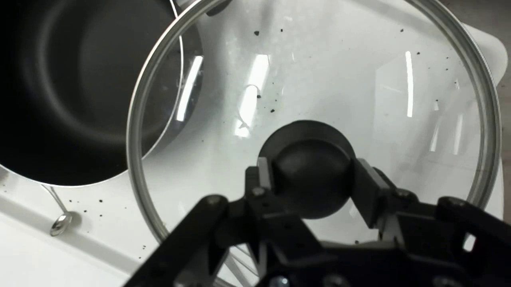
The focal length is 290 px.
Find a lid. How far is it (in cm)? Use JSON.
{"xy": [368, 66], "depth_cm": 32.9}
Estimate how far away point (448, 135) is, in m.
0.332
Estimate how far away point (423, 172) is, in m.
0.342
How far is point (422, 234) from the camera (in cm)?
9.5
